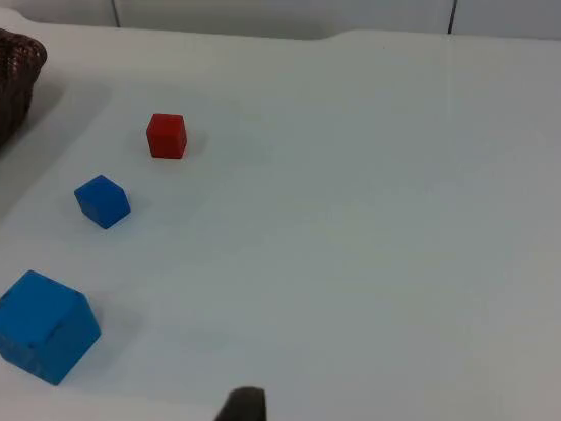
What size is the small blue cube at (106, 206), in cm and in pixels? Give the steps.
Physical span ≈ 4.0 cm
Opposite edges: (89, 181), (117, 221)
Span in pixels = √((117 − 89)² + (221 − 181)²) = 49 px
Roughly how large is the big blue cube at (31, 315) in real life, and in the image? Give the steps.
Physical span ≈ 6.8 cm
Opposite edges: (5, 292), (80, 358)
Span in pixels = √((80 − 5)² + (358 − 292)²) = 100 px
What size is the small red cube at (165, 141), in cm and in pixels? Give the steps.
Physical span ≈ 4.1 cm
Opposite edges: (165, 158), (167, 113)
Span in pixels = √((167 − 165)² + (158 − 113)²) = 45 px
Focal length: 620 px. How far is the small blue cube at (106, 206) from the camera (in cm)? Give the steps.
Distance from the camera = focal length × physical span / span in pixels = 620 × 4.0 / 49 = 50.6 cm
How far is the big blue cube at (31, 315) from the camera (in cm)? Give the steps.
Distance from the camera = focal length × physical span / span in pixels = 620 × 6.8 / 100 = 42.2 cm
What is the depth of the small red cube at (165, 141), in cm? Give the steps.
Distance from the camera = focal length × physical span / span in pixels = 620 × 4.1 / 45 = 56.5 cm
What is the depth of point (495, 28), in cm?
72.8
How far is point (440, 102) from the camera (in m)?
0.646
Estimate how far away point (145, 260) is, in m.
0.509
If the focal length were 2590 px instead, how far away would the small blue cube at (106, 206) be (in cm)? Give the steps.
Distance from the camera = focal length × physical span / span in pixels = 2590 × 4.0 / 49 = 211.4 cm
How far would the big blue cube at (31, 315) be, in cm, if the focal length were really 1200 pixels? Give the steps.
Distance from the camera = focal length × physical span / span in pixels = 1200 × 6.8 / 100 = 81.6 cm
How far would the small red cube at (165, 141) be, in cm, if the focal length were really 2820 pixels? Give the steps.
Distance from the camera = focal length × physical span / span in pixels = 2820 × 4.1 / 45 = 256.9 cm
